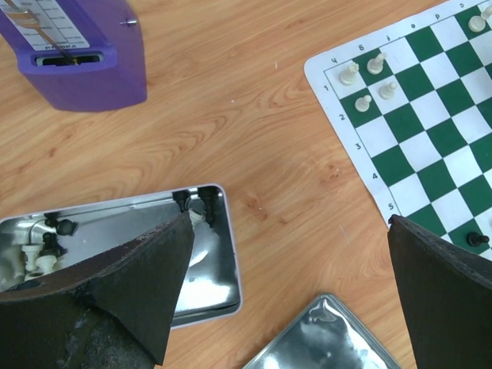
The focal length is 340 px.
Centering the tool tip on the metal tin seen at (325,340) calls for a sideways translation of 33 millimeters to the right.
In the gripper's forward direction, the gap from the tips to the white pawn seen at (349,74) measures 250 millimeters.
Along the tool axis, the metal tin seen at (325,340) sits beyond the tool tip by 10 millimeters.
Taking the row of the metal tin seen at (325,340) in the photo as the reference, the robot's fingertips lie above it.
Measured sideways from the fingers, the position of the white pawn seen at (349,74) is 62 millimeters to the right.
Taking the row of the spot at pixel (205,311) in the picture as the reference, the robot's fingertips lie above it.
